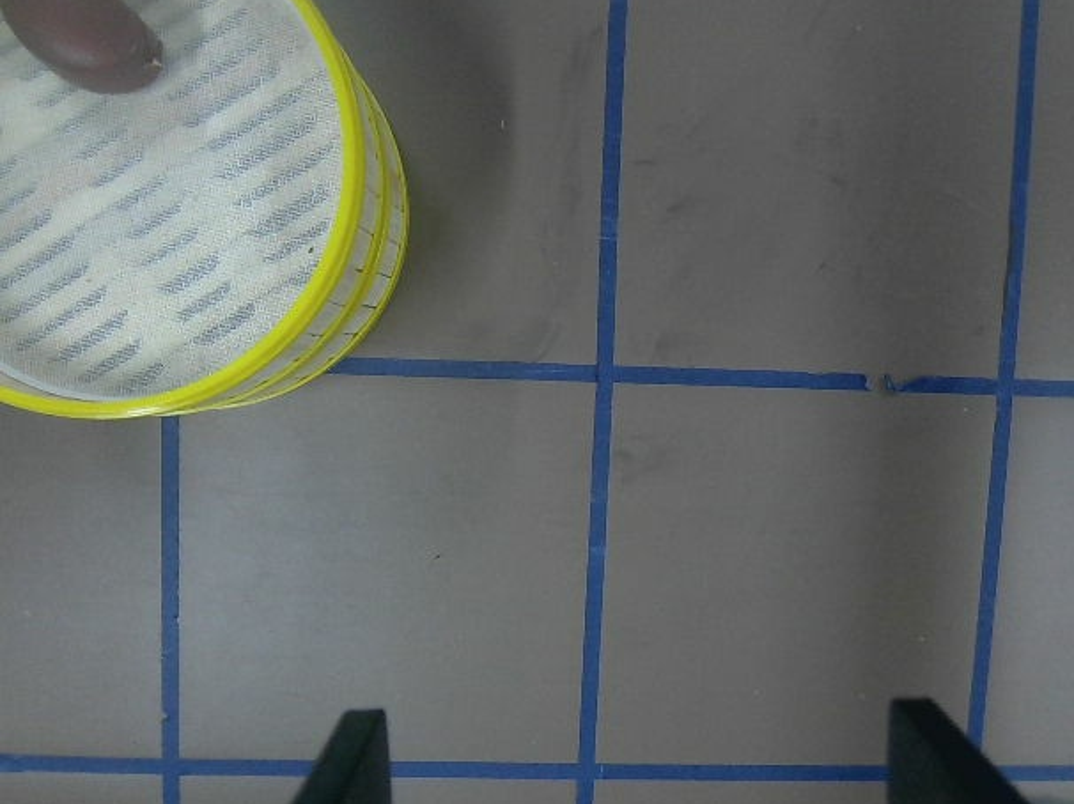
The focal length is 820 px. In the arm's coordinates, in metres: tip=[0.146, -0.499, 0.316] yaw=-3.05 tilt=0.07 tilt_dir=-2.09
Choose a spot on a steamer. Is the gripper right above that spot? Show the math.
Steamer: at (364, 225)
Where the gripper would land: (572, 499)
Offset right in the image ≈ -0.093 m
Offset up in the image ≈ 0.138 m
Image right, in the arm's axes = (cos(yaw), sin(yaw)) = (cos(-3.05), sin(-3.05)) = (-0.996, -0.091)
Image up, in the arm's axes = (-sin(yaw), cos(yaw)) = (0.091, -0.996)
Move = offset right × image right + offset up × image up = -0.093 × (-0.996, -0.091) + 0.138 × (0.091, -0.996) = (0.105, -0.129) m
Goal = tip + move = (0.146, -0.499) + (0.105, -0.129) = (0.251, -0.628) m
Distance to move = √(0.105² + (-0.129)²) = 0.166 m
Lined up (within 0.02 m)? 0.166 ≥ 0.02, so no
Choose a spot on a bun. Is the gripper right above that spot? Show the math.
Bun: at (80, 36)
Where the gripper would land: (572, 499)
Offset right in the image ≈ -0.200 m
Offset up in the image ≈ 0.211 m
Image right, in the arm's axes = (cos(yaw), sin(yaw)) = (cos(-3.05), sin(-3.05)) = (-0.996, -0.091)
Image up, in the arm's axes = (-sin(yaw), cos(yaw)) = (0.091, -0.996)
Move = offset right × image right + offset up × image up = -0.200 × (-0.996, -0.091) + 0.211 × (0.091, -0.996) = (0.218, -0.192) m
Goal = tip + move = (0.146, -0.499) + (0.218, -0.192) = (0.364, -0.691) m
Distance to move = √(0.218² + (-0.192)²) = 0.290 m
Lined up (within 0.02 m)? 0.290 ≥ 0.02, so no
